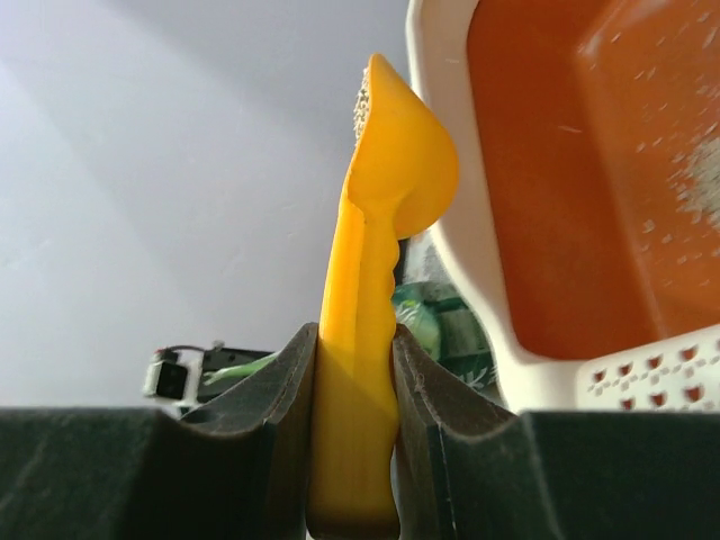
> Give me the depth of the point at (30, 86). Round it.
77 cm
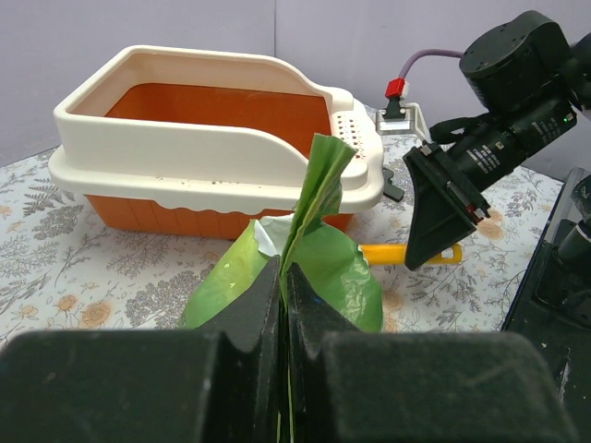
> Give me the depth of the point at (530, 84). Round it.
30 cm
